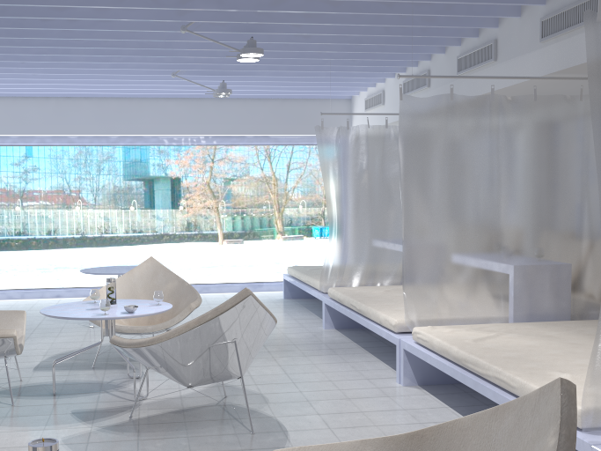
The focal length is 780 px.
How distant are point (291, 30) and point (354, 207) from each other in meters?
1.91

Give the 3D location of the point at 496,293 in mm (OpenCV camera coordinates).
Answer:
(1289, 450, 5175)

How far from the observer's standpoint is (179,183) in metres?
11.4

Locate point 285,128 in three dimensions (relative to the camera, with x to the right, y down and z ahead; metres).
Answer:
(-0.19, -1.23, 9.93)

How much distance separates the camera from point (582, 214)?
528 centimetres

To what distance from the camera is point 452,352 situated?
4237 mm

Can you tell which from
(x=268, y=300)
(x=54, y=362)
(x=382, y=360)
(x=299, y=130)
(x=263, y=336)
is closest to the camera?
(x=263, y=336)

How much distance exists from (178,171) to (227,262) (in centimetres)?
153

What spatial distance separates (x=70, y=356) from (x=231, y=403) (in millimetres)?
1080

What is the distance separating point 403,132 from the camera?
197 inches

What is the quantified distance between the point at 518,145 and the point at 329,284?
262cm

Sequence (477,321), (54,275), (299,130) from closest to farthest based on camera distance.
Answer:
(477,321) < (299,130) < (54,275)

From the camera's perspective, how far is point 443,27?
6.22 m

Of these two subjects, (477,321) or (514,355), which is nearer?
(514,355)

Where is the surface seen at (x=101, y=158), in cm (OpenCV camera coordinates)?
(-288, -96, 1122)

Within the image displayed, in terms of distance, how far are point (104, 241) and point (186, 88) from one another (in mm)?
3316

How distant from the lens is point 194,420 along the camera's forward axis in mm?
4237

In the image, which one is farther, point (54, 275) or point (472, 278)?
point (54, 275)

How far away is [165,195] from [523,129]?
7145mm

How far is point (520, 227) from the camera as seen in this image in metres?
5.18

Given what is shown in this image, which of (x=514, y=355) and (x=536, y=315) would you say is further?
(x=536, y=315)

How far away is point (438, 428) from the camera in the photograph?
90.0 inches

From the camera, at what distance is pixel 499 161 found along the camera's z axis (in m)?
5.14
